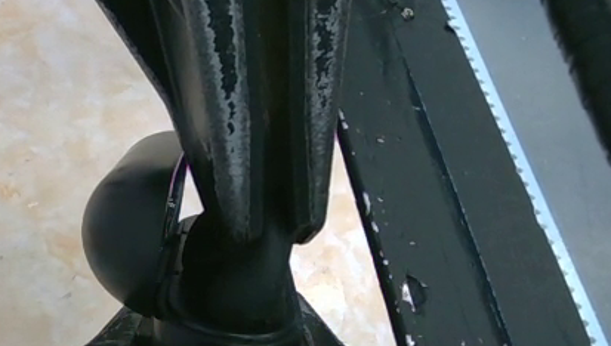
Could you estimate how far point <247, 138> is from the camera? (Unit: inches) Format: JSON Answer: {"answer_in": 3.4}
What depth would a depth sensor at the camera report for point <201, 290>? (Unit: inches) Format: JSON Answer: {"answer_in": 3.6}
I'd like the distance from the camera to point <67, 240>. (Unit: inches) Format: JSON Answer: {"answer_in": 13.1}
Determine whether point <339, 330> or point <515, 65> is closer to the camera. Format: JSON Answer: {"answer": "point <339, 330>"}
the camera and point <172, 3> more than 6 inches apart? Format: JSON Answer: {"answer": false}
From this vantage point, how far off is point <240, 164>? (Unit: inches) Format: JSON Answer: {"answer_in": 3.5}
